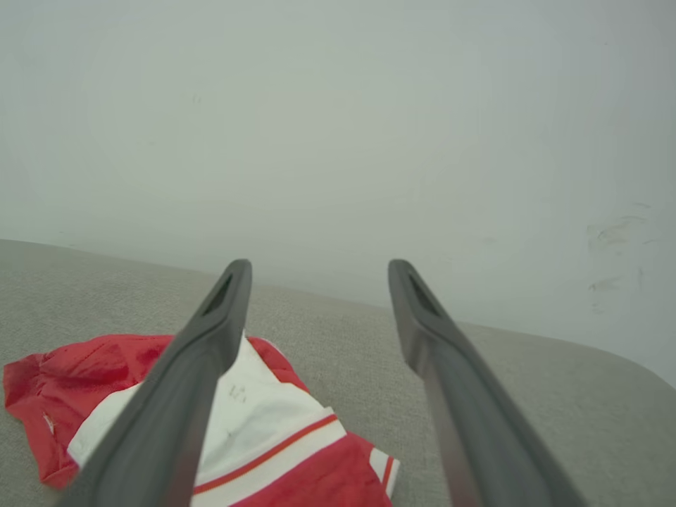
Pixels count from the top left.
[request] closer one? the surface at (317, 488) / the surface at (82, 152)
[reply] That would be the surface at (317, 488).
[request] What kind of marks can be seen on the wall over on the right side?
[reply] There are faint brownish scuffs and smudges on it.
[request] What distance separates the garment at pixel (261, 429) from the surface at (82, 152)?
[reply] It comes to 0.748m.
[request] Depth reading at the surface at (41, 294)?
[reply] Estimated at 0.376m.
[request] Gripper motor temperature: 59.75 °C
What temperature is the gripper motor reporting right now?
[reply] The gripper motor is reporting 59.75 °C.
[request] How far from the camera would you say the garment at pixel (261, 429) is?
[reply] 0.176m, roughly.
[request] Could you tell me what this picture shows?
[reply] A crumpled red and white piece of fabric lies on a grey surface in front of a pale wall, with two grey gripper fingers reaching into view.
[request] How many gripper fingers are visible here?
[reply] Two gripper fingers are visible.
